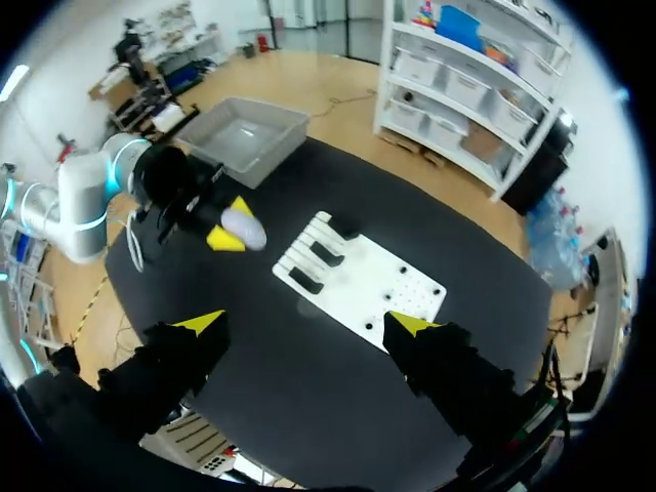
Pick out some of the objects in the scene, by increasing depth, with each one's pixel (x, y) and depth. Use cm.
white perforated board: [371, 282], 37.0 cm
gray plastic bin: [251, 138], 57.1 cm
white shelf: [433, 93], 100.7 cm
white storage box: [447, 127], 114.7 cm
cardboard box: [481, 142], 114.7 cm
white shelf: [482, 171], 122.2 cm
white storage box: [405, 115], 131.2 cm

